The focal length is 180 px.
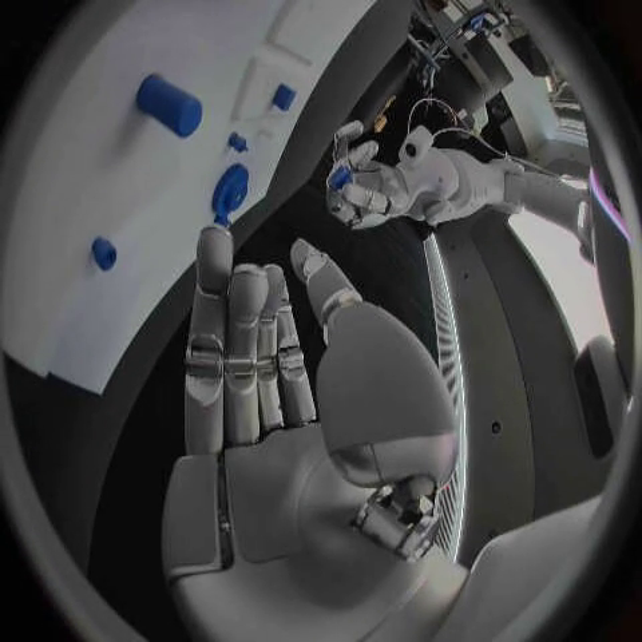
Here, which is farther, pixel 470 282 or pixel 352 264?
pixel 470 282

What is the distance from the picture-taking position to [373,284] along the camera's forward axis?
1.418 m

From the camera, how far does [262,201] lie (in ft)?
1.224

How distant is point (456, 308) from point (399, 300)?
1.090m

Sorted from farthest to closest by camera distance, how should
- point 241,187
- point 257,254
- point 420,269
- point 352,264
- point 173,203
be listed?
1. point 420,269
2. point 352,264
3. point 257,254
4. point 241,187
5. point 173,203

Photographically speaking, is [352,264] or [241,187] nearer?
[241,187]

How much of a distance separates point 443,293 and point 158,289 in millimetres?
2851

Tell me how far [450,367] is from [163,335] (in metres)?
2.364

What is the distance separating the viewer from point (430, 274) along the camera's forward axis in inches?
99.58

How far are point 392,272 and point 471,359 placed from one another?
47.07 inches

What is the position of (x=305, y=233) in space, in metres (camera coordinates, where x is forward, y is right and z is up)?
(1.125, -0.067, 0.458)

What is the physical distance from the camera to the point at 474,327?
5.270ft

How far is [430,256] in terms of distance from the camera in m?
2.678

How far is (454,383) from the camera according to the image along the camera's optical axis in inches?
63.64

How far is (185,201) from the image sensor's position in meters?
0.131

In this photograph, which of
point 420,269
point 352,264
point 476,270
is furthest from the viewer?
point 420,269

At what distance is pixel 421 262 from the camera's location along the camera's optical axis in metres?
2.480

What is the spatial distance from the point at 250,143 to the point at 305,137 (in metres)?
0.230

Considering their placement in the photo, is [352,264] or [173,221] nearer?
[173,221]

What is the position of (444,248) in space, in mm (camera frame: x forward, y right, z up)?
(2415, 2095, 954)

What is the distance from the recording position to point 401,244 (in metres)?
2.138

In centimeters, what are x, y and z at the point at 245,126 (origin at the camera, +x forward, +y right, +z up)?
(14.0, -7.5, 16.6)

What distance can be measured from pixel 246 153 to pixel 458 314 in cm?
254.5
